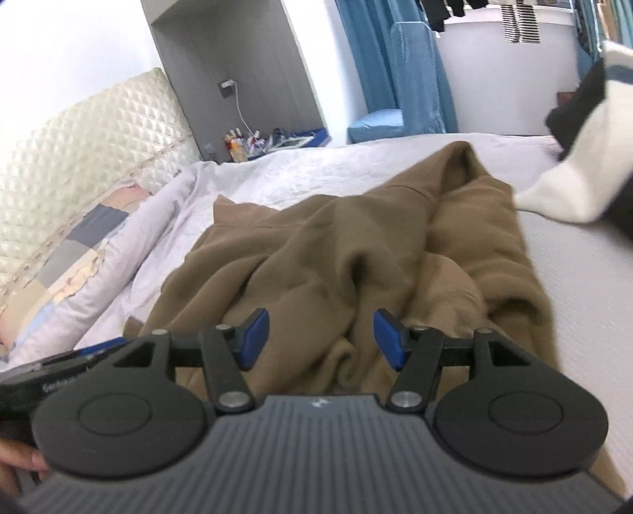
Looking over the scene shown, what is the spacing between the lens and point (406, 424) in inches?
1.94

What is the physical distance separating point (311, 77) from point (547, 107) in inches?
65.17

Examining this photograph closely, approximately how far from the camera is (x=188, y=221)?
0.713 metres

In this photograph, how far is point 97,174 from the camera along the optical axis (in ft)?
2.550

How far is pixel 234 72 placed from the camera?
4.242 feet

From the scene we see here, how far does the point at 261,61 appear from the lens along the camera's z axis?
48.27 inches

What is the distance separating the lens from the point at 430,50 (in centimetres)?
120.1

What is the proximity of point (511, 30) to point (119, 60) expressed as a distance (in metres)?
2.010

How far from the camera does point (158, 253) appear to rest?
0.623 meters

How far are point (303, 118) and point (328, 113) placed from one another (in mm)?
129

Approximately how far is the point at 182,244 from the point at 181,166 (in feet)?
2.198

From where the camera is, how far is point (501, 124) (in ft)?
5.569

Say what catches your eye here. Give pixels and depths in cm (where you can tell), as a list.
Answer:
- quilted headboard [79, 150]: 70.7 cm
- hoodie [356, 245]

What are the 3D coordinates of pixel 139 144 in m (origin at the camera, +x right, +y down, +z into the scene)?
(-0.697, -0.395, 0.929)

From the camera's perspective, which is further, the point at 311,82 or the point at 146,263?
the point at 311,82

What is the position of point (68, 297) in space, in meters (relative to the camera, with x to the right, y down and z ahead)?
(-0.529, 0.104, 0.445)

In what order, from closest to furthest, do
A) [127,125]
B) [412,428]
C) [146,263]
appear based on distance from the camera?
[412,428], [146,263], [127,125]

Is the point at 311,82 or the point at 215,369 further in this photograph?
the point at 311,82
